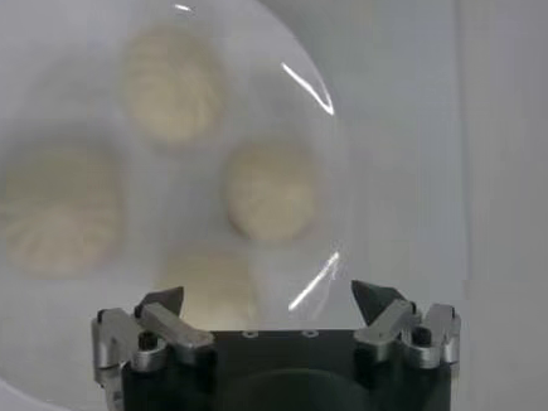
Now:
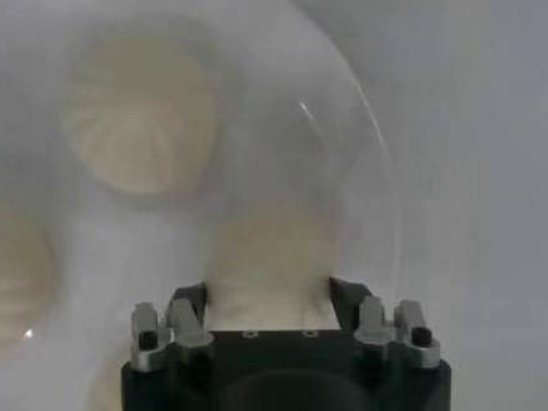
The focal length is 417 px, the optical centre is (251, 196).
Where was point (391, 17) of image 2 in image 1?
[322, 22]
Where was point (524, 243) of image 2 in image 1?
[427, 175]
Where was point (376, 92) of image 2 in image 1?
[319, 73]
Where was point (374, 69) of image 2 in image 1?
[316, 58]
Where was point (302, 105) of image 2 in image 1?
[276, 80]
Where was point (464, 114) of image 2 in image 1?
[377, 87]
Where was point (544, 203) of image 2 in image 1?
[436, 147]
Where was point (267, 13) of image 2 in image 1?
[248, 18]
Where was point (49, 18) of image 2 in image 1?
[104, 23]
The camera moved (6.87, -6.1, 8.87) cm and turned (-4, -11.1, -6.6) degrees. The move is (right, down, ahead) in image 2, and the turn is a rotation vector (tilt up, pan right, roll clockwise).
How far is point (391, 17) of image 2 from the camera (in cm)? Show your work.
In image 1: (322, 22)
Lens distortion: small
Without the rotation = (322, 22) rotated by (4, 11.1, 6.6) degrees = (437, -10)
Parallax in x = 437 - 391 = 46 px
Pixels from centre = 437 - 251 = 186 px
Depth = (focal length · move right - pixels from centre · move ahead) / parallax = (417 · 6.87 - 186 · 8.87) / 46 = (2864.79 - 1649.82) / 46 = 1214.97 / 46 = 26.4 cm
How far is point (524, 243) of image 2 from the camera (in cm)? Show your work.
In image 1: (427, 175)
Lens distortion: small
Without the rotation = (427, 175) rotated by (4, 11.1, 6.6) degrees = (536, 169)
Parallax in y = 169 - 243 = -74 px
Pixels from centre = 169 - 196 = -27 px
Depth = (focal length · move down - pixels from centre · move ahead) / parallax = (417 · (-6.1) - (-27) · 8.87) / (-74) = (-2543.7 - (-239.49)) / (-74) = -2304.21 / (-74) = 31.1 cm
